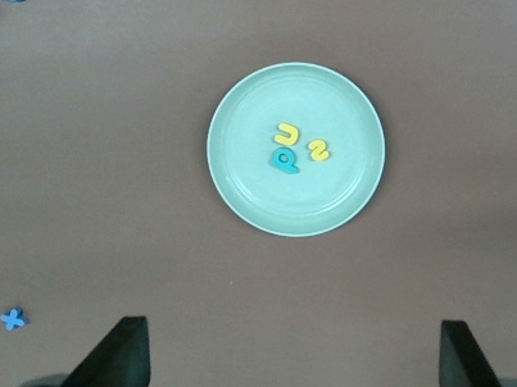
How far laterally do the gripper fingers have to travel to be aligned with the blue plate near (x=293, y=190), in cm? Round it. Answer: left by 3
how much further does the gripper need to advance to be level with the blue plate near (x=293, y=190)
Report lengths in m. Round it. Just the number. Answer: 0.42
